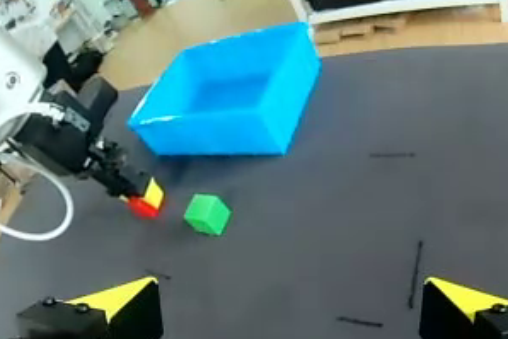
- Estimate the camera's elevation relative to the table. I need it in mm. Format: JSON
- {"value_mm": 267}
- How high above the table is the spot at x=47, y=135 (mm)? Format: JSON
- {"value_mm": 172}
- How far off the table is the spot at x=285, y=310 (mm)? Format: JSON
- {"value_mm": 0}
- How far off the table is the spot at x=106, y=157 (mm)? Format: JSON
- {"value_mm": 109}
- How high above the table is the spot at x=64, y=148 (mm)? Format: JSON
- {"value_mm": 150}
